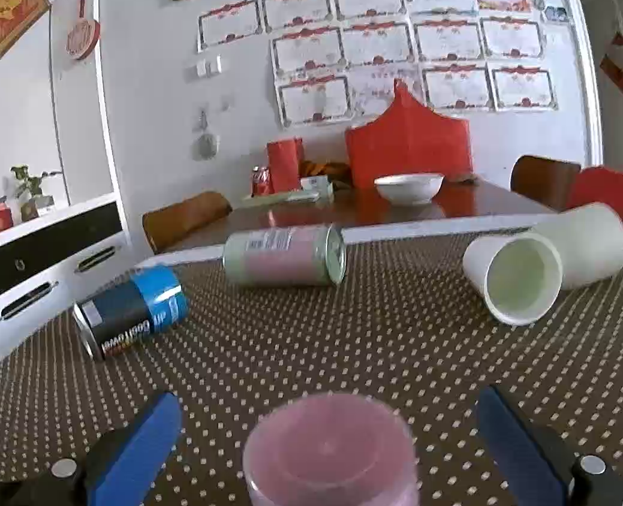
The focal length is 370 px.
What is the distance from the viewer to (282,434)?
113 millimetres

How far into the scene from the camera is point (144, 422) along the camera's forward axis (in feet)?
0.290

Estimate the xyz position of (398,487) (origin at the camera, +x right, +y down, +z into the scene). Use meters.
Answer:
(0.025, 0.068, 0.090)

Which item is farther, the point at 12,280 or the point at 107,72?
the point at 107,72

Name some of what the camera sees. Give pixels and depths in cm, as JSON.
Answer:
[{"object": "pink translucent cup", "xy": [333, 497], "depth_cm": 8.8}]

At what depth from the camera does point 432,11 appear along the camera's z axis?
1.180 metres

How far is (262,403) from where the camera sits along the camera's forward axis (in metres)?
0.240

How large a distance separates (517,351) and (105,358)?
36.9cm

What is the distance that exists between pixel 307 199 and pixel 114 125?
3.638ft

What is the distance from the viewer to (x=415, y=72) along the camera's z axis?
1.273m

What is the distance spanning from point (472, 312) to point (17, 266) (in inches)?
53.46

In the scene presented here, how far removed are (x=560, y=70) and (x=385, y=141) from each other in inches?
34.49

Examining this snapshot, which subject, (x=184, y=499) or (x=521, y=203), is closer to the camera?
(x=184, y=499)

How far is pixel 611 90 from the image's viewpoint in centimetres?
163.4

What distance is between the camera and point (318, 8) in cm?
125.4

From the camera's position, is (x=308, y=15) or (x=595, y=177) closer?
(x=595, y=177)

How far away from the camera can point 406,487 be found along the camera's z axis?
9.3cm

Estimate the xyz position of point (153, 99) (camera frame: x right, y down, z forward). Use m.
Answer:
(-0.716, -0.706, 1.465)
